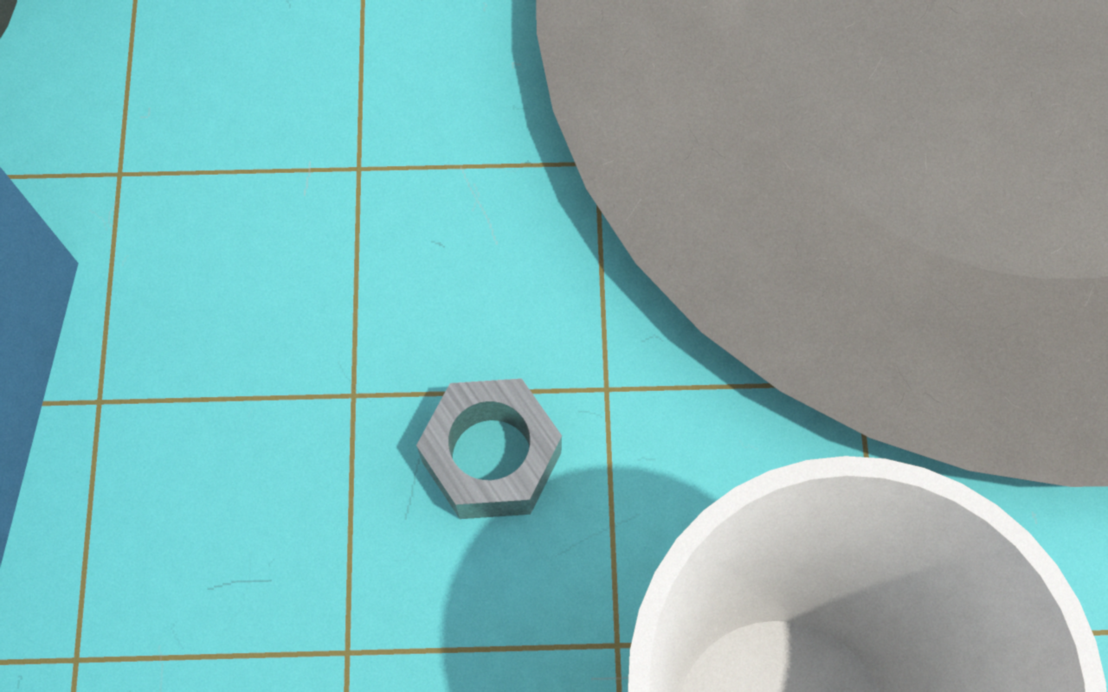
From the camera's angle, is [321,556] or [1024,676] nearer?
[1024,676]

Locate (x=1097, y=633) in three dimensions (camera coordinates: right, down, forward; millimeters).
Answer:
(111, 59, 280)

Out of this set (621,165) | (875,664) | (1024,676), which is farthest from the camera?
(621,165)

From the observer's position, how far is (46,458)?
29.2 cm

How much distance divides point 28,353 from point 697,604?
0.490ft

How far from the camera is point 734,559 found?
9.05 inches

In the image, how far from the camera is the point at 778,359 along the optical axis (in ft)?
0.935

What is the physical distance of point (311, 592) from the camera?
28.3cm

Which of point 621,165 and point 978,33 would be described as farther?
point 978,33

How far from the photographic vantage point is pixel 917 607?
0.241m

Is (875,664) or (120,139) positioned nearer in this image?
(875,664)

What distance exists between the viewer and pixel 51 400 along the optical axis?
29.6 cm

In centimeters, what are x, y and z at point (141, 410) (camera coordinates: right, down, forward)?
(-8.9, 1.4, 29.6)

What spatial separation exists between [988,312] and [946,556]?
0.089 meters

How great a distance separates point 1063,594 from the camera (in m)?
0.202

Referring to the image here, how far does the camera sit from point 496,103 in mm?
322

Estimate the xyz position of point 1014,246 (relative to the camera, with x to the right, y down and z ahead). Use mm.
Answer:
(102, -22, 305)

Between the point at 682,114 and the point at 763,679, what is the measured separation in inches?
4.88

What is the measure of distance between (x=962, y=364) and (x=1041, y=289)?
0.030 metres

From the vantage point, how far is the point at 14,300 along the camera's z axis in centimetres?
27.6

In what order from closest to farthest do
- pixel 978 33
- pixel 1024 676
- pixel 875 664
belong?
pixel 1024 676
pixel 875 664
pixel 978 33

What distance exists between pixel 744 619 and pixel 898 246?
91mm

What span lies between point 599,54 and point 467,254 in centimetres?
5.4
